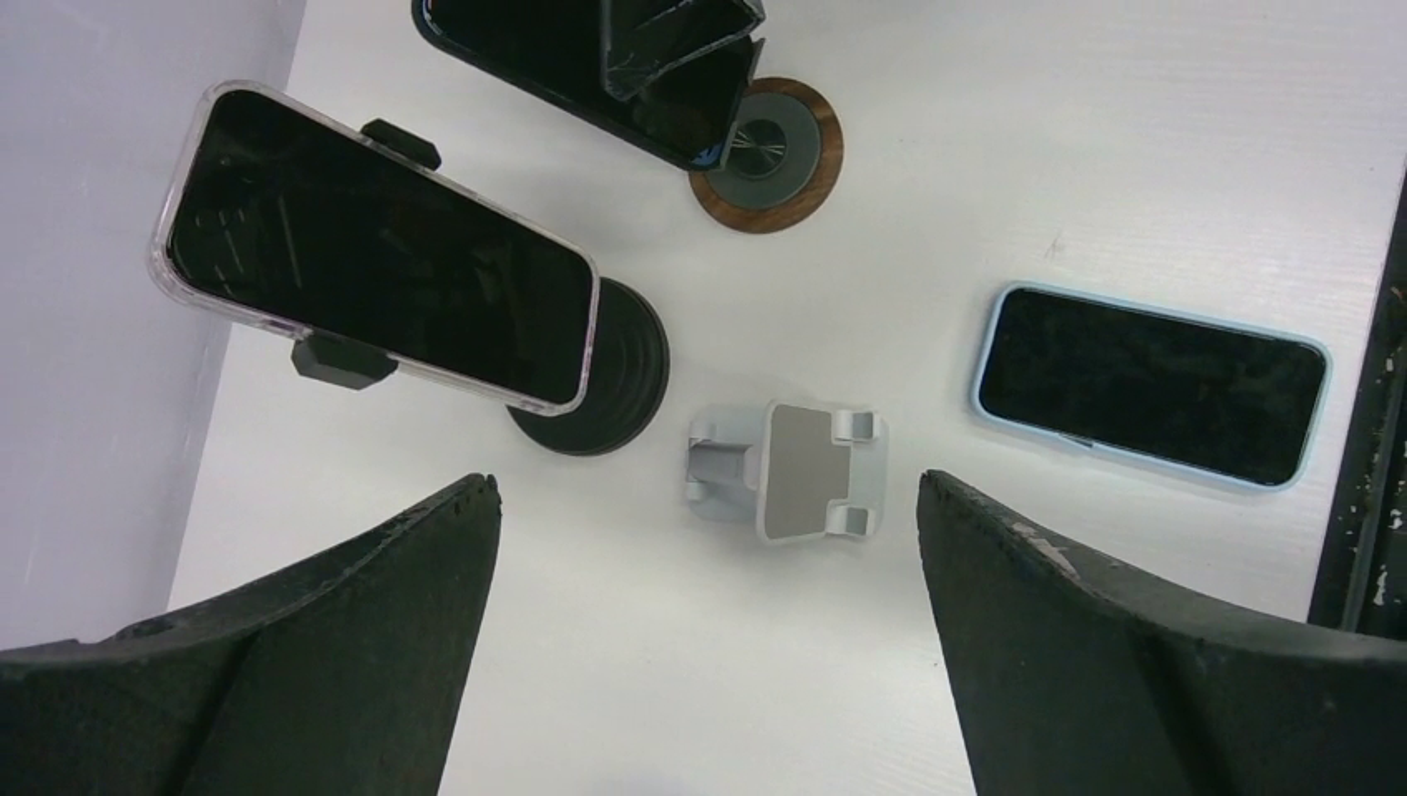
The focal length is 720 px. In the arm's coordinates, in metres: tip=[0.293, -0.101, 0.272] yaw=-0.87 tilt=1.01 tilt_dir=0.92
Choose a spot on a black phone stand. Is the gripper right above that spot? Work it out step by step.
Black phone stand: at (628, 380)
Going straight down, the gripper lands at: (864, 472)
Offset right in the picture ≈ -0.134 m
Offset up in the picture ≈ 0.055 m
Picture right, in the arm's axes = (cos(yaw), sin(yaw)) = (cos(-0.87), sin(-0.87)) = (0.645, -0.764)
Picture up, in the arm's axes = (-sin(yaw), cos(yaw)) = (0.764, 0.645)
Move = offset right · picture right + offset up · picture up = -0.134 · (0.645, -0.764) + 0.055 · (0.764, 0.645) = (-0.044, 0.138) m
Target = tip + move = (0.293, -0.101) + (-0.044, 0.138) = (0.249, 0.037) m
Length of the move = √((-0.044)² + 0.138²) = 0.145 m
Lined up (within 0.02 m)? 0.145 ≥ 0.02, so no
